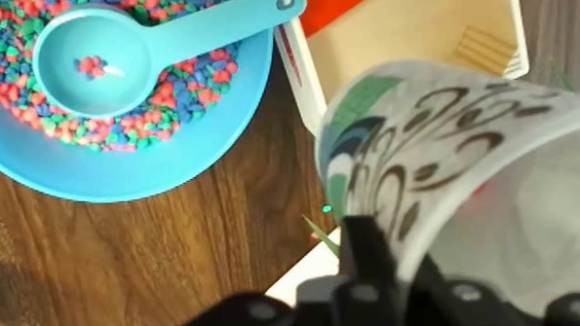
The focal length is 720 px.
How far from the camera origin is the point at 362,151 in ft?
0.625

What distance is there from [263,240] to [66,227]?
13.9cm

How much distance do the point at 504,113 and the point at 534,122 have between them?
11mm

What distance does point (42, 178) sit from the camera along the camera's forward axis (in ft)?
1.263

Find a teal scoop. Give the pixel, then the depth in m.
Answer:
[207,30], 0.370 m

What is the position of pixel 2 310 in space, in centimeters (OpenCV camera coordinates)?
(-19.8, 10.2, 47.7)

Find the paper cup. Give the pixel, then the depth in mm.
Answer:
(443, 130), 163 mm

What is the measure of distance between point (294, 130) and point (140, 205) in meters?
0.116

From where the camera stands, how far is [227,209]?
0.498 metres

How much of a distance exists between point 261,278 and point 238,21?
0.223 meters

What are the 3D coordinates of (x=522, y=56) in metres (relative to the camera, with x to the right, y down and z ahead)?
(0.139, -0.064, 0.445)

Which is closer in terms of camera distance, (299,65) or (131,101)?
(131,101)

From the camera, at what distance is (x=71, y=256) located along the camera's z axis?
0.477 metres

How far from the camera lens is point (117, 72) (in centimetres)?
39.1

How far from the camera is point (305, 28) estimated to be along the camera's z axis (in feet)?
1.415

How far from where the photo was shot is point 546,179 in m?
0.211

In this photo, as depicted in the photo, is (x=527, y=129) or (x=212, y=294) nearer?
(x=527, y=129)

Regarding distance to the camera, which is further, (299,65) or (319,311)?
(299,65)

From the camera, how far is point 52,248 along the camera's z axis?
47.0cm
